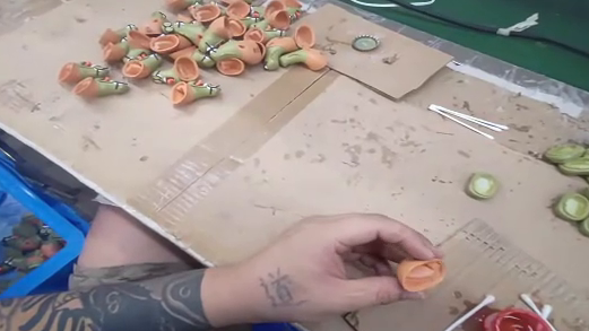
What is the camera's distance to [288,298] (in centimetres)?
22.6

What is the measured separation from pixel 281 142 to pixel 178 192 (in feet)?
0.397

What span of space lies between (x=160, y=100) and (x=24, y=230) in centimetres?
35.6

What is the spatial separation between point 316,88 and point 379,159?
0.128 metres

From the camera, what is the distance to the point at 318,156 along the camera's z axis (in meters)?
0.356

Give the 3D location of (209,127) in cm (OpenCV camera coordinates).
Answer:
(-9.0, -5.5, 36.6)

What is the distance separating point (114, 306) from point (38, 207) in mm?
284

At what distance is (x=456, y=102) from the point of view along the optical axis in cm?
39.8

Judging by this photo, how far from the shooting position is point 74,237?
1.376 feet

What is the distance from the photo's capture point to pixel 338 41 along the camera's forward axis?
1.375 feet

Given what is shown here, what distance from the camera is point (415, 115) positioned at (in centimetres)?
38.6

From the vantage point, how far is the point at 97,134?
0.354 metres

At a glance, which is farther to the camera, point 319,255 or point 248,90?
point 248,90

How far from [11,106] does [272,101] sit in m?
0.287

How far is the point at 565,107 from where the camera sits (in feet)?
1.306

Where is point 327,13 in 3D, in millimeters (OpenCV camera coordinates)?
(42, -263, 447)

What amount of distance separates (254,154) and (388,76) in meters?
0.194

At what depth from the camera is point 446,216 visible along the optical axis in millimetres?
333

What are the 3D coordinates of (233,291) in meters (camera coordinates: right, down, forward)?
(-0.040, 0.107, 0.234)
